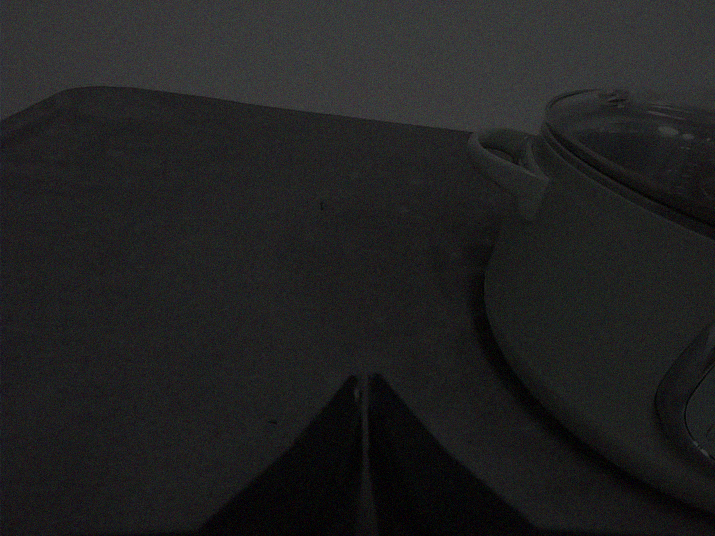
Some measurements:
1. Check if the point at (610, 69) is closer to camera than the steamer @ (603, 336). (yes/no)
No.
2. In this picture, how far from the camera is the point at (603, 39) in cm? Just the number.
66
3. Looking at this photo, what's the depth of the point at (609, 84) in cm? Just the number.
69
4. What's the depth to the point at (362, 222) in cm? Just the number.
45
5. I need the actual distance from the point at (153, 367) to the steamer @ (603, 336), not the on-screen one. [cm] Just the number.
23
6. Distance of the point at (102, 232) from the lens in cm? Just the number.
38
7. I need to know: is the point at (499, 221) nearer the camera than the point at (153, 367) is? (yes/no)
No.
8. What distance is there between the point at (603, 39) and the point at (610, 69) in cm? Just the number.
4
